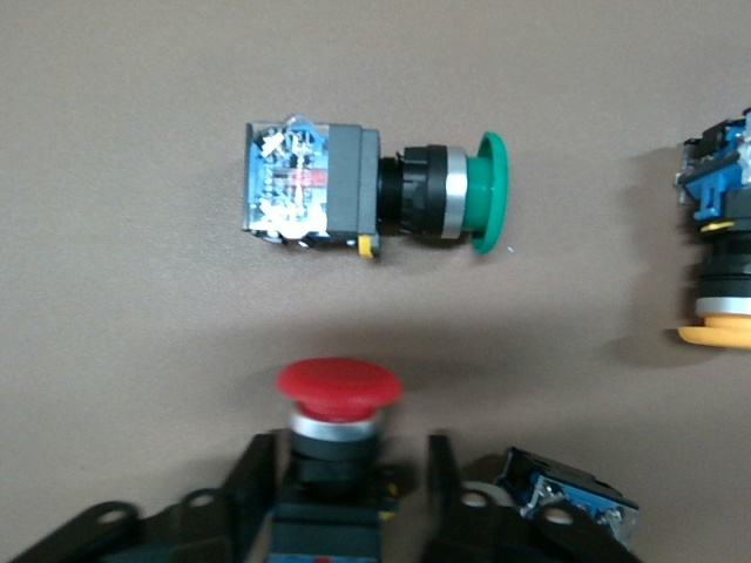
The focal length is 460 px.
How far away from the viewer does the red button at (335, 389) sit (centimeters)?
about 13.8 centimeters
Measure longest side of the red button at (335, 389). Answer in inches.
about 1.6 inches
